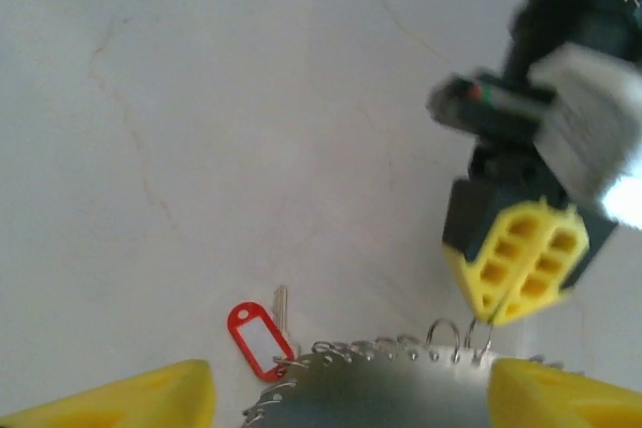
To be in line with the red-tagged key near [252, 327], the fingertips should slide 53 millimeters left.
Along the gripper's pointing direction, the red-tagged key near [252, 327] lies ahead of the fingertips by 115 millimeters.
